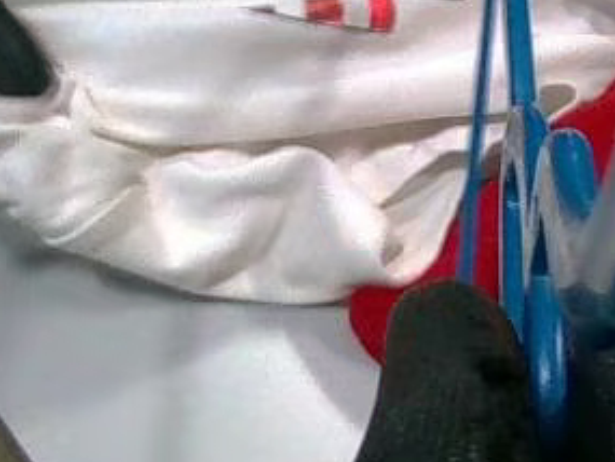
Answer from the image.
(1) Is the spot at [462, 435] set back farther from the camera than the spot at [342, 1]? Return a boolean.
Solution: false
(2) distance camera the spot at [309, 372]
Round it.
Solution: 27cm
(3) Which is farther out, the spot at [376, 424] or the spot at [428, 210]?
Solution: the spot at [428, 210]
(4) I'd like to know the distance between the spot at [234, 266] and the spot at [462, 435]. Round it.
Solution: 23cm
(5) Camera distance of the spot at [234, 266]? Round it.
Solution: 29cm
(6) How far are the spot at [309, 372] and the spot at [342, 1] from each other? Round it.
Solution: 12cm
(7) Depth estimate for the spot at [57, 70], please. Round it.
Solution: 27cm
